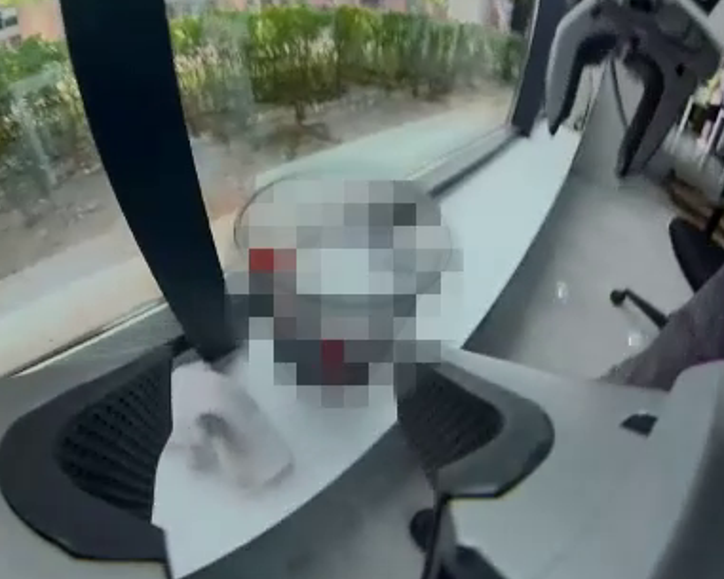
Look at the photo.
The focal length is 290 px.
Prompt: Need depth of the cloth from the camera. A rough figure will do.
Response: ~33 centimeters

